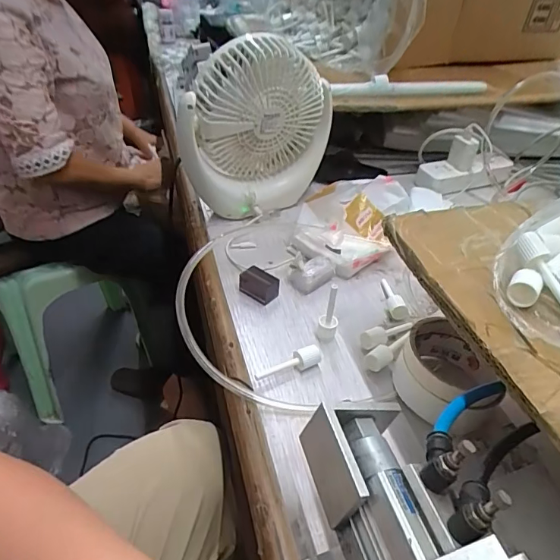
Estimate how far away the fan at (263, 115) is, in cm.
56.8
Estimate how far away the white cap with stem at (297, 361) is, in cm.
41.0
